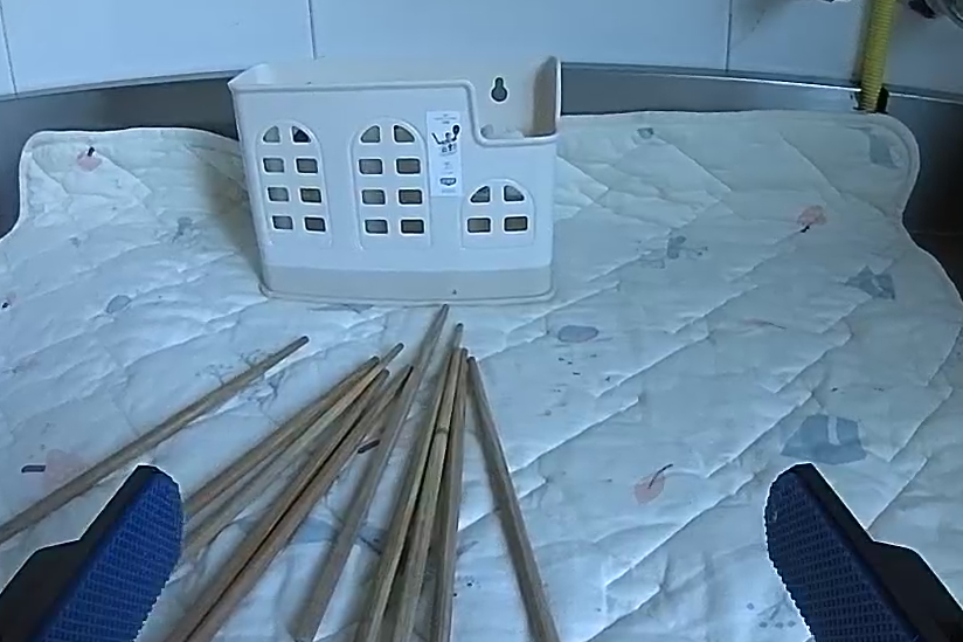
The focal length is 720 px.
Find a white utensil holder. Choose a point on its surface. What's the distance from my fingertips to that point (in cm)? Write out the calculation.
Where the fingertips would meet: pixel (473, 469), depth ~ 12.9 cm
White utensil holder: pixel (395, 179), depth ~ 41.3 cm
Forward = object depth - fingertip depth = 41.3 - 12.9 = 28.4 cm
Right of the fingertips ~ -4.3 cm
Down from the fingertips ~ -8.9 cm
Distance = sqrt(forward**2 + right**2 + down**2) = sqrt(28.4**2 + (-4.3)**2 + (-8.9)**2) = 30.1 cm
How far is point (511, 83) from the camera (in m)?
0.442
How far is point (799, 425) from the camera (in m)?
0.330
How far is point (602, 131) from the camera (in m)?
0.529
